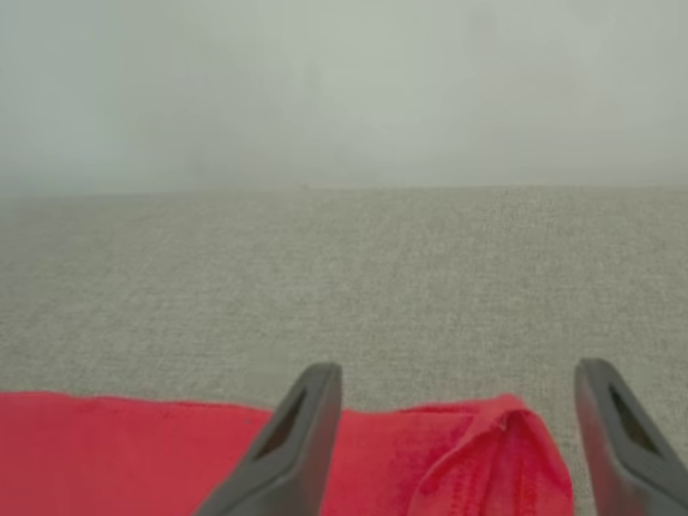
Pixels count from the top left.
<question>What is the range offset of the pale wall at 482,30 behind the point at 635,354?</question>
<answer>19.8 centimetres</answer>
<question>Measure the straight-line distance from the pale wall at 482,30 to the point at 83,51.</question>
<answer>29.3 centimetres</answer>
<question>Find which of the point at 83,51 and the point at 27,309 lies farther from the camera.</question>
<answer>The point at 83,51</answer>
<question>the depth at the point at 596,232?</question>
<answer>27.1 centimetres</answer>
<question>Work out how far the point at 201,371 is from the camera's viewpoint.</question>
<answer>23.9 centimetres</answer>
